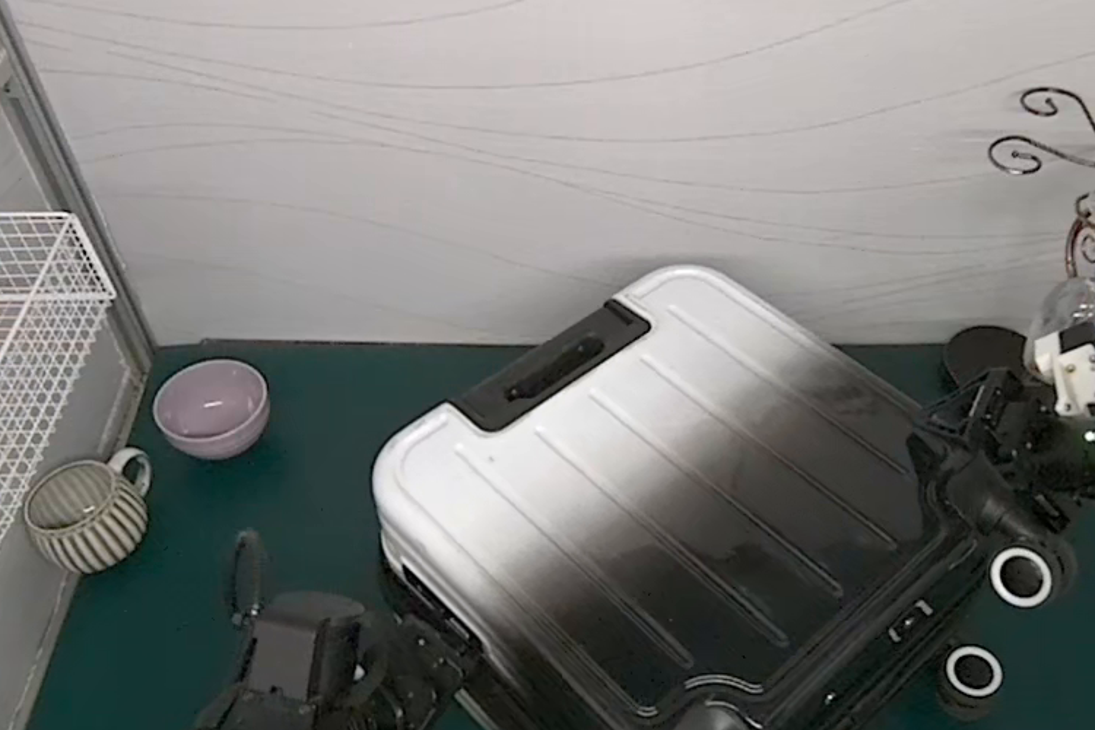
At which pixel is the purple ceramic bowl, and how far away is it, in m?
(210, 408), 1.146 m
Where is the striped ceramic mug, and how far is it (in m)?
(81, 511), 1.068 m
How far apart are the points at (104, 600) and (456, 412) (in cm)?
42.2
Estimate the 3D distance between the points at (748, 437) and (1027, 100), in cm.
44.9
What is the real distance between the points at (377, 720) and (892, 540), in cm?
39.5
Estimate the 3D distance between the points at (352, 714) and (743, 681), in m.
0.27
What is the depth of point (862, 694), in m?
0.82
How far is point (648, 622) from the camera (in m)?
0.75
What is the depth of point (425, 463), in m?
0.85
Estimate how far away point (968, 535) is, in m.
0.81
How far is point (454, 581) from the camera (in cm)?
79.7
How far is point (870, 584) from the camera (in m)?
0.78
